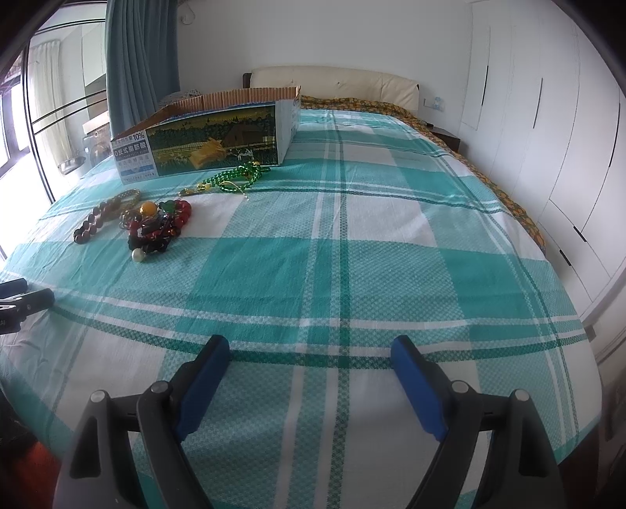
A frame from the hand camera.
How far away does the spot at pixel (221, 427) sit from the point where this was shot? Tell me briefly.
87 millimetres, roughly.
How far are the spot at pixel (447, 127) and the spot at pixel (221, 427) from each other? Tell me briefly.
approx 3063 millimetres
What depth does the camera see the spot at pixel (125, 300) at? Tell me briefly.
About 135 millimetres.
